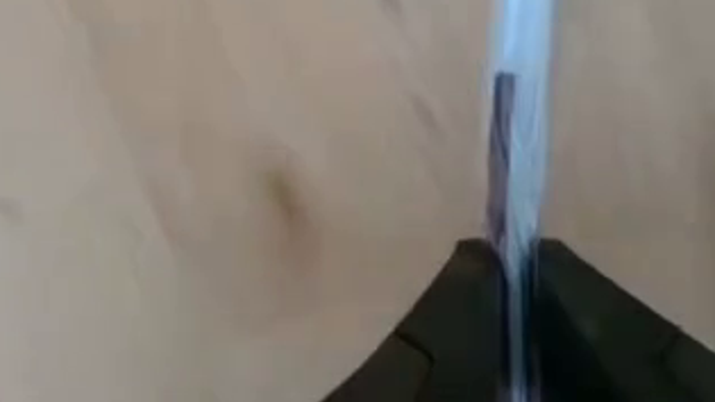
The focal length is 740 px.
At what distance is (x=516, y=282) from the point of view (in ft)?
0.30

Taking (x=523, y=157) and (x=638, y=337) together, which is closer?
(x=638, y=337)

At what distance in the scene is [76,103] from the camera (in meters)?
0.15

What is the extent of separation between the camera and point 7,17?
0.511 feet

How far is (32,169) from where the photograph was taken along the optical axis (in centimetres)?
15.5

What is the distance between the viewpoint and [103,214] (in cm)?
15.2

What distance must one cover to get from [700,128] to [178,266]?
0.335ft

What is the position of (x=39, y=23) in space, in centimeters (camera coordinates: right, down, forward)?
(-6.4, -3.6, 15.4)

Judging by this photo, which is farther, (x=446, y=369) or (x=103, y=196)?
(x=103, y=196)

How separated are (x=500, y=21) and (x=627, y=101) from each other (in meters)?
0.03

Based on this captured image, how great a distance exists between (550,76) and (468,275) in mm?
56

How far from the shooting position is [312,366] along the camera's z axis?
0.14m

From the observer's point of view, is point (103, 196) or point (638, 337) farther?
point (103, 196)

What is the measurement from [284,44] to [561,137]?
0.183 feet

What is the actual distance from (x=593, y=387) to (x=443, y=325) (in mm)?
16

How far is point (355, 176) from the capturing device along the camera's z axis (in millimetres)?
140

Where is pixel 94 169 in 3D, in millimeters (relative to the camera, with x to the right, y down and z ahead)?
(-52, -7, 152)

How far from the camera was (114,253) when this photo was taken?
15.2 centimetres

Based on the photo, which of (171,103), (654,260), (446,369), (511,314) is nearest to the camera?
(446,369)

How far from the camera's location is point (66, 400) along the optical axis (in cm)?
15.5

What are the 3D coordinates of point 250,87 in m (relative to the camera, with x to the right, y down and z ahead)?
(-0.020, -0.022, 0.144)

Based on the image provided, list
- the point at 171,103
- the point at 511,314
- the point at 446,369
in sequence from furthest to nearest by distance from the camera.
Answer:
the point at 171,103
the point at 511,314
the point at 446,369

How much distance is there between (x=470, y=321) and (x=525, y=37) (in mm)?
72
